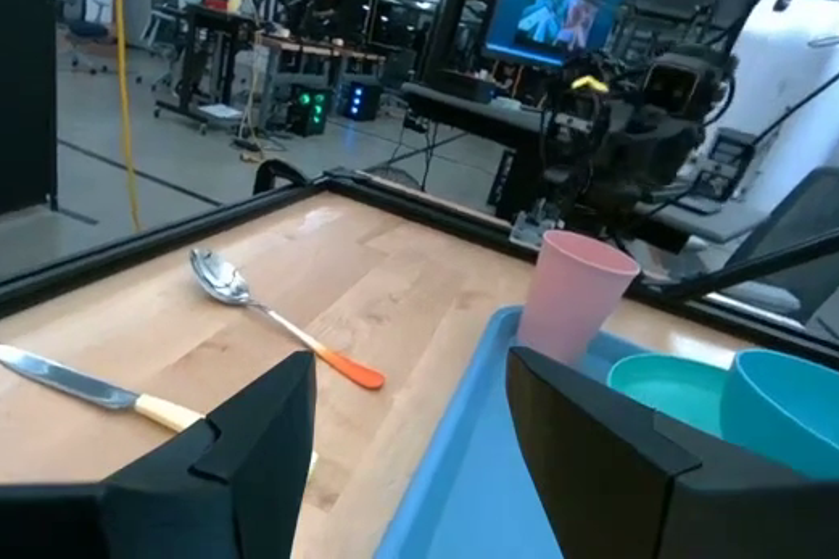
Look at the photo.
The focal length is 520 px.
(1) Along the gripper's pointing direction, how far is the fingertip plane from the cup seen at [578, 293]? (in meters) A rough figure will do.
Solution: 0.30 m
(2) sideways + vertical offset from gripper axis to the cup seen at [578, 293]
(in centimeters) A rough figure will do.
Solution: Right: 17 cm / down: 10 cm
